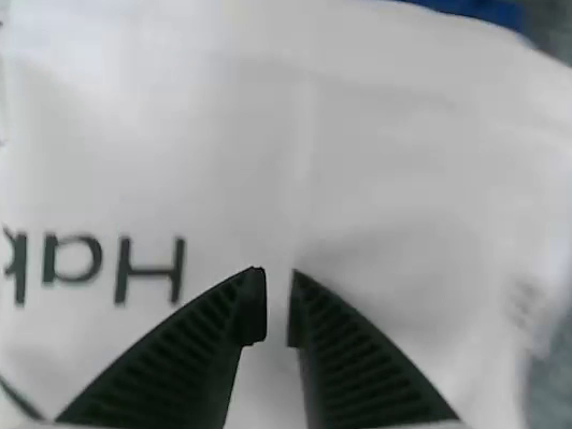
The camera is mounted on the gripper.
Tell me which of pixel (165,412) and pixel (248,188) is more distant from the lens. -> pixel (248,188)
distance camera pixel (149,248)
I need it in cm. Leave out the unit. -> 14.0
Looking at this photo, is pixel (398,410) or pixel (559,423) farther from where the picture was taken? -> pixel (559,423)
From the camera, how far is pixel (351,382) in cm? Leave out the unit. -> 9.1
